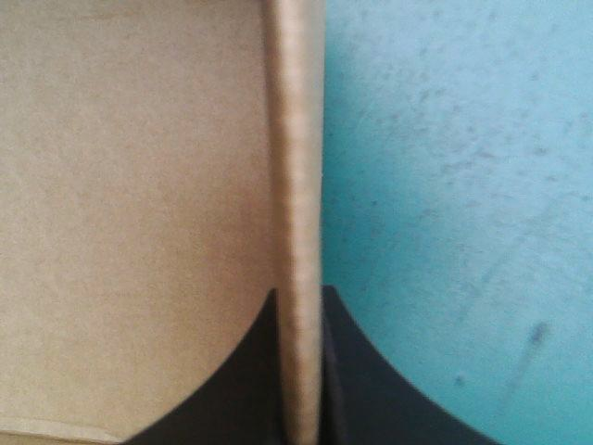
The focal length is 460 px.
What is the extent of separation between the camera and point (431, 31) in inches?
6.97

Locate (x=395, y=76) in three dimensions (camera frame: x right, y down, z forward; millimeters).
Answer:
(39, -49, 182)

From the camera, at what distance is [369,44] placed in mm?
181

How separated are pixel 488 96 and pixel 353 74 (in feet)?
0.174

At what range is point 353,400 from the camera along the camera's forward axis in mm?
70

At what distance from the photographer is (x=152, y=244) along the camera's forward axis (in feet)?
0.597

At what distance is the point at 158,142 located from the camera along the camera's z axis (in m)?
0.172

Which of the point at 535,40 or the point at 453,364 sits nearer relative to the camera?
the point at 535,40

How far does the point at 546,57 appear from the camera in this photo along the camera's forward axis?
173mm

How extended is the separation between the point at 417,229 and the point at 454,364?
0.203ft

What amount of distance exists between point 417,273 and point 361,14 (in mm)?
108

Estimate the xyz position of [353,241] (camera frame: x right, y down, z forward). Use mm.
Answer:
(25, 18, 198)

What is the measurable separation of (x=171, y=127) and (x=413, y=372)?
0.146 meters

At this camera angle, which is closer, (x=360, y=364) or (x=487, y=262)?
(x=360, y=364)

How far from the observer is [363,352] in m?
0.087

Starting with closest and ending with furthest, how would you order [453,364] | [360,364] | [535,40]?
[360,364] < [535,40] < [453,364]

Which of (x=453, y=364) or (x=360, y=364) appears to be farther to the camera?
(x=453, y=364)

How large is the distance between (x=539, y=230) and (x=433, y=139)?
0.056 meters

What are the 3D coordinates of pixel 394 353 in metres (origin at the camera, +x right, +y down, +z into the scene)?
(0.044, 0.067, 0.203)

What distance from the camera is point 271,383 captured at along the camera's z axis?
76 mm

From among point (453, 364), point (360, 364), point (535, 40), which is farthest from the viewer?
point (453, 364)

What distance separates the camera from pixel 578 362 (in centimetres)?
19.1
